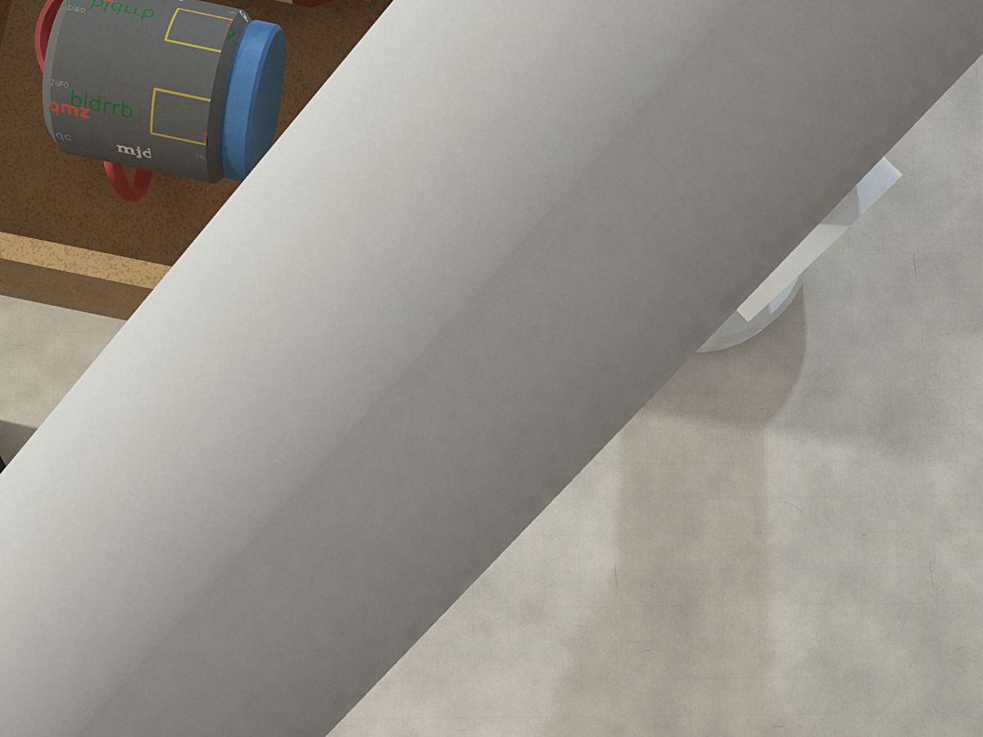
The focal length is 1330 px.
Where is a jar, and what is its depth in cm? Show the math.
Pixel: (164, 86)
Edges: (45, 58), (279, 107)
Apparent size = √((279 - 45)² + (107 - 58)²) = 239 px
Real size ≈ 11.9 cm
Depth = focal length × real size / apparent size = 1330 × 11.9 / 239 = 66.2 cm
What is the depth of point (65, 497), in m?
0.215
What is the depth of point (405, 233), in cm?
19.4
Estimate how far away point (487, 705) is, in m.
0.786
